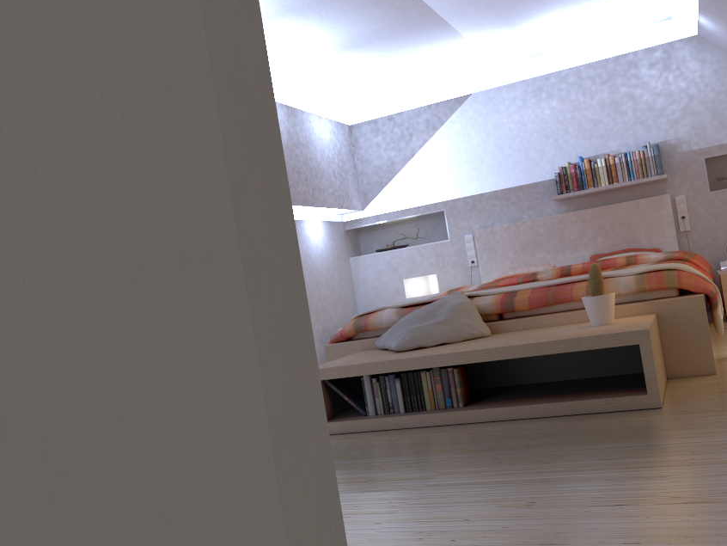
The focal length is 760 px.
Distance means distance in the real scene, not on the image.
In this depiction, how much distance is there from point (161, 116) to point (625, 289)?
279 cm

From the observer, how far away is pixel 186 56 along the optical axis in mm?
1327

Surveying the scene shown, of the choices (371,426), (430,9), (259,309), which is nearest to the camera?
(259,309)

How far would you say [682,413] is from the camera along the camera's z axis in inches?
108

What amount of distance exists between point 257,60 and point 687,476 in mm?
1523

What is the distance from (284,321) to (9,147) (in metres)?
0.65

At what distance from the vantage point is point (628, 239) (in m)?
6.28

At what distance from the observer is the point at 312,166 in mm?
6462

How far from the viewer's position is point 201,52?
131cm

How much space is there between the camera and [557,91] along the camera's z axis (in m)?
6.56

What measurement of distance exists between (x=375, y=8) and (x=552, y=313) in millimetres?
2340

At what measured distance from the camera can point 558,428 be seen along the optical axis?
9.27ft

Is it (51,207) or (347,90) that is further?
(347,90)

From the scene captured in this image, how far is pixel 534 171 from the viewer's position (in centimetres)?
666

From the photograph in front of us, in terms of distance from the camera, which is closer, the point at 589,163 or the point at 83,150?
the point at 83,150

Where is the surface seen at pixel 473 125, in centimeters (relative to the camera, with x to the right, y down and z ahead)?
(98, -132, 686)

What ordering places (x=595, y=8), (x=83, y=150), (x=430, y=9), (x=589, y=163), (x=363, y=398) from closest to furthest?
1. (x=83, y=150)
2. (x=363, y=398)
3. (x=430, y=9)
4. (x=595, y=8)
5. (x=589, y=163)

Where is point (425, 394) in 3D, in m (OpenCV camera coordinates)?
(0.27, 0.53, 3.34)

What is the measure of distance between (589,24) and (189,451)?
18.1 feet

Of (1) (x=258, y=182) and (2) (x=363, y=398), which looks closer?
(1) (x=258, y=182)

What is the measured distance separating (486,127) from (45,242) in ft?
18.8

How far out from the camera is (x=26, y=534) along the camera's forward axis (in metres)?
1.53

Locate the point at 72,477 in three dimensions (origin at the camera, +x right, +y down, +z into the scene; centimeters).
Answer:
(-57, 40, 148)
